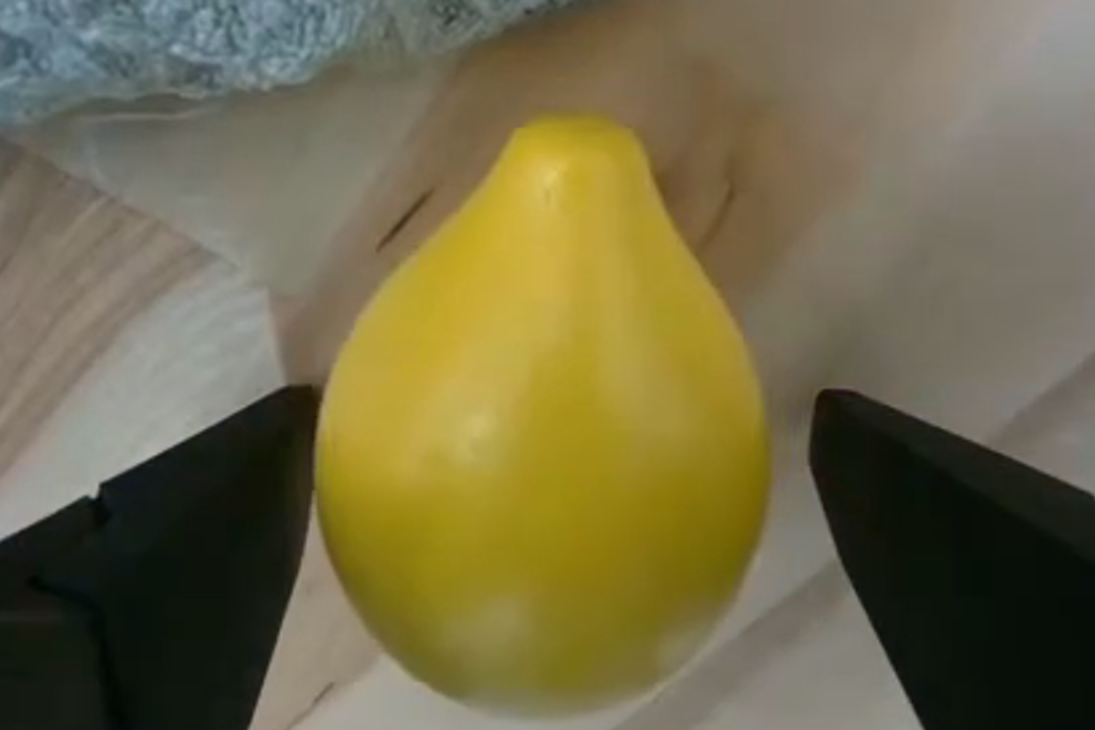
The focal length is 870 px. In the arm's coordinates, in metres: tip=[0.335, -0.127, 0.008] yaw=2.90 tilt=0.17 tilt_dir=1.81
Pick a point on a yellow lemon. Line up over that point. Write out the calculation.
Yellow lemon: pixel (544, 427)
Where the gripper would land: (569, 425)
Gap right in the picture: about -0.006 m
Gap up in the picture: about 0.017 m
Picture right, in the arm's axes = (cos(yaw), sin(yaw)) = (cos(2.90), sin(2.90)) = (-0.971, 0.239)
Picture up, in the arm's axes = (-sin(yaw), cos(yaw)) = (-0.239, -0.971)
Move = gap right * picture right + gap up * picture up = -0.006 * (-0.971, 0.239) + 0.017 * (-0.239, -0.971) = (0.002, -0.018) m
New position = tip + move = (0.335, -0.127) + (0.002, -0.018) = (0.337, -0.145) m
Distance to move = sqrt(0.002^2 + (-0.018)^2) = 0.018 m
Lined up before the move (within 0.02 m)? 0.018 < 0.02, so yes
